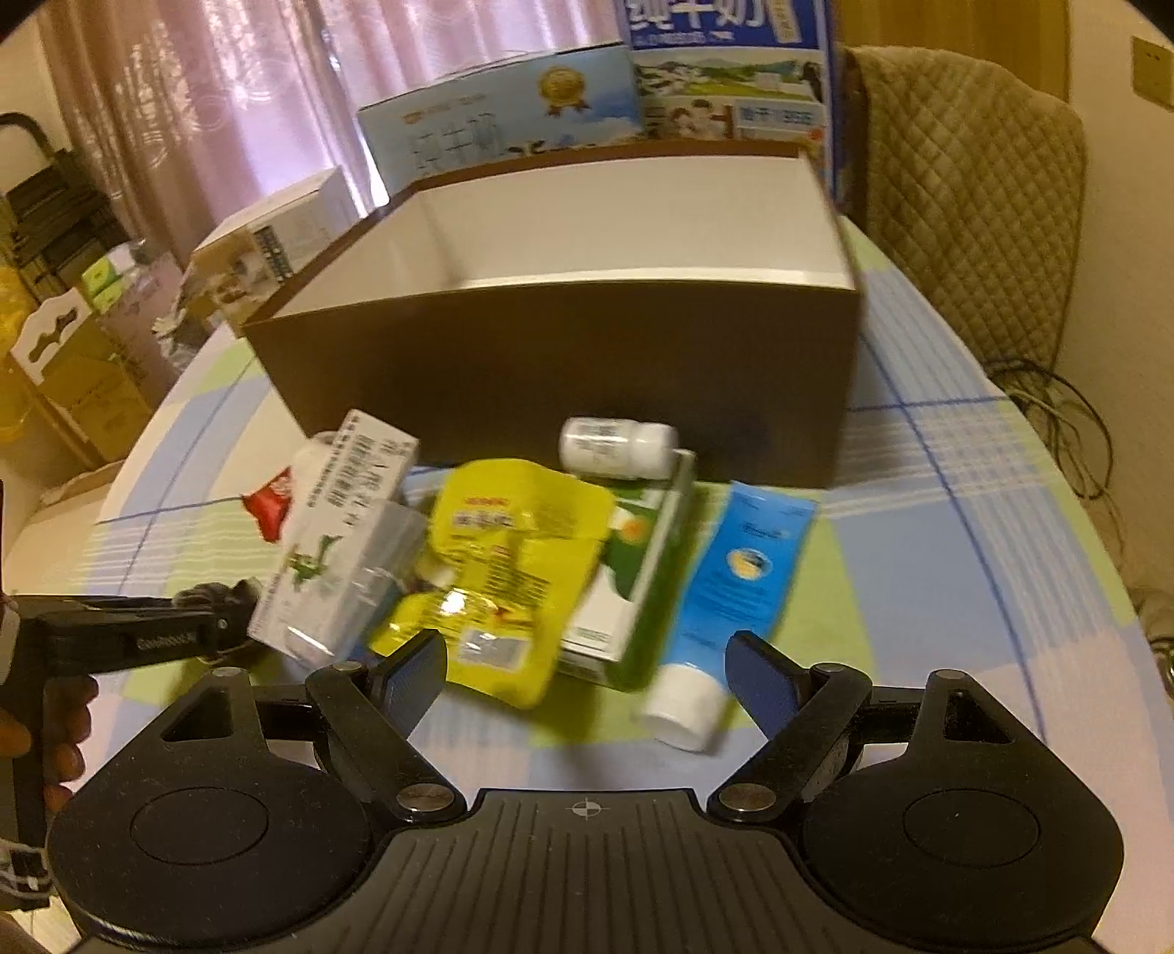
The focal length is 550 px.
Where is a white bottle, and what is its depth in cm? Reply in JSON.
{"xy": [616, 448], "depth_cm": 23.7}
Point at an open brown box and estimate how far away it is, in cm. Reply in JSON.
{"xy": [557, 374], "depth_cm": 25.1}
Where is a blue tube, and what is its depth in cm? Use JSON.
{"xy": [742, 587], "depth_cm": 22.9}
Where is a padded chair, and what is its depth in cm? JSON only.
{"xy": [968, 191], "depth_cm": 48.7}
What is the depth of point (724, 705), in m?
0.206
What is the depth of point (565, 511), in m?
0.237
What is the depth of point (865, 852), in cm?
4.4
